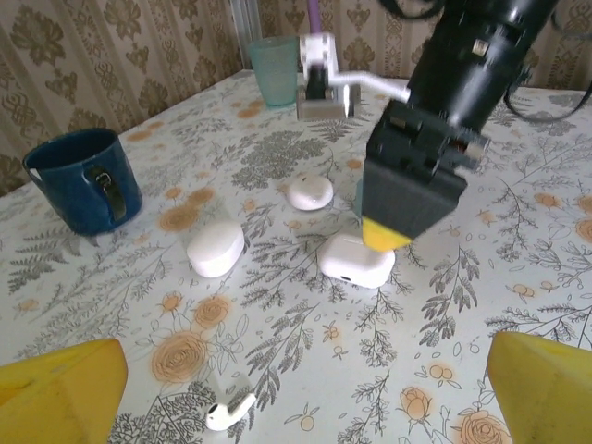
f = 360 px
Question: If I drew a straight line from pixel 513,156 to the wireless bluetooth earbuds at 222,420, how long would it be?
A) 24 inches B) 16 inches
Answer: B)

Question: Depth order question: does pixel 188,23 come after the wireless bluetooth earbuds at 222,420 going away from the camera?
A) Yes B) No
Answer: A)

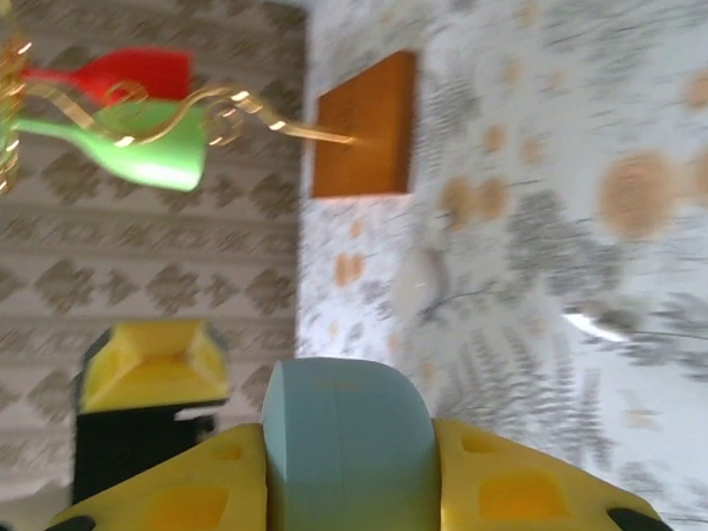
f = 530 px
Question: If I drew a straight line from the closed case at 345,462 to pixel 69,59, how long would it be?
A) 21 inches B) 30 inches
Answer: B)

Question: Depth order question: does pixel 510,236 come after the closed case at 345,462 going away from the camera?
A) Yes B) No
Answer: A)

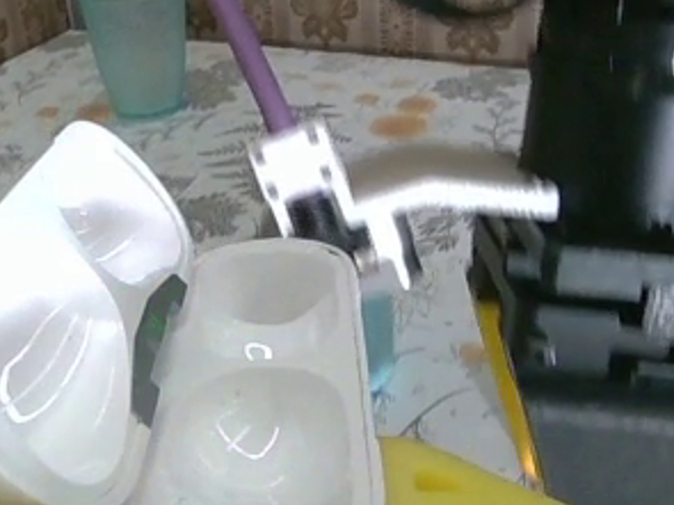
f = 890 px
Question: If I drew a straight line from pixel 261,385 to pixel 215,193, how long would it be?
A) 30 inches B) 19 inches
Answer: B)

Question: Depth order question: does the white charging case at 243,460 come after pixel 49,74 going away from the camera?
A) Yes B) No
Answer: B)

